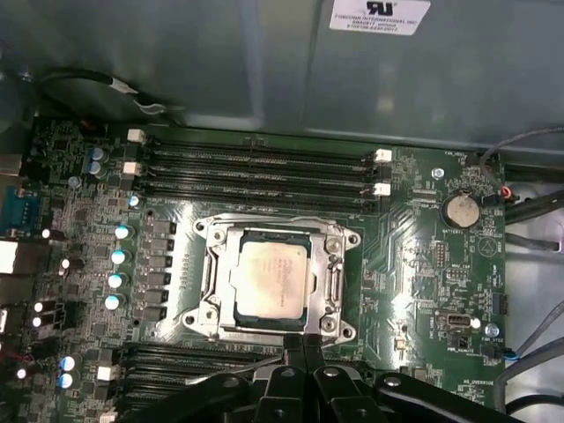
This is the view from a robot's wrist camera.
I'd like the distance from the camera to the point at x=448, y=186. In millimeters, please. 221 millimeters
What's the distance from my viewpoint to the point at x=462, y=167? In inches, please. 8.8 inches
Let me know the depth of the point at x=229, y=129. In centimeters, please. 22.4 centimeters
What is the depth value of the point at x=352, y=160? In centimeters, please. 21.9 centimeters
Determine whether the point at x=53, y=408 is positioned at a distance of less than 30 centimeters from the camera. Yes
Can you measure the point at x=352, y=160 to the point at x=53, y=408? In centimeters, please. 22.9 centimeters
